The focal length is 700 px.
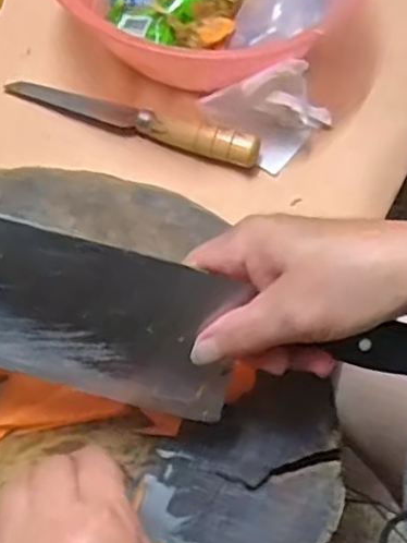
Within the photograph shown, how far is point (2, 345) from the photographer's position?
0.362 meters

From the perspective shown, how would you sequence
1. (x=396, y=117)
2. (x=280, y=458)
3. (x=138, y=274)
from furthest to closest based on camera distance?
(x=396, y=117)
(x=280, y=458)
(x=138, y=274)

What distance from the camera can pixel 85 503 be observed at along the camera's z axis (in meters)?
0.327

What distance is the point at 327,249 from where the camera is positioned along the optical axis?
0.322 metres

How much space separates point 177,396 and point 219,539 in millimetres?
87

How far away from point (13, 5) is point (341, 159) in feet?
0.995

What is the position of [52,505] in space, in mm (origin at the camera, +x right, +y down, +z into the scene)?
(-69, 108, 329)

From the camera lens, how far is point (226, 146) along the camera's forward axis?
52.8 cm

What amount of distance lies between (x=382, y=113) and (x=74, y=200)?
26.5cm

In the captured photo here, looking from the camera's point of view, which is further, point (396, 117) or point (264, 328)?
point (396, 117)

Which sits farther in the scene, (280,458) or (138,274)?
(280,458)

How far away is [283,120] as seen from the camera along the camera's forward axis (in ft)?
1.816

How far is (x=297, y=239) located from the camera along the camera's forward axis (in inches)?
12.92

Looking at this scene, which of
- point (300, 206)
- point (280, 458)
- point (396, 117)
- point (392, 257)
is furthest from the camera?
point (396, 117)

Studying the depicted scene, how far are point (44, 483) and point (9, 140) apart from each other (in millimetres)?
305

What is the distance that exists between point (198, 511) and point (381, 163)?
12.42 inches

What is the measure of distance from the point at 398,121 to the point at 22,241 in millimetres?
359

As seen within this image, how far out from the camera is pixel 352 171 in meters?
0.550

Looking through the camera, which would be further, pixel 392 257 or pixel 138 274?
pixel 138 274

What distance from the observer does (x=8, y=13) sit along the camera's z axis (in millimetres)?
605

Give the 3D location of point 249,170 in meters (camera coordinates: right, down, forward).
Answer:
(0.036, -0.077, 0.537)

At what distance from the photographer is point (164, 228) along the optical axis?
475 mm

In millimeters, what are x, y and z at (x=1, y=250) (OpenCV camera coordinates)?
(-97, -10, 348)
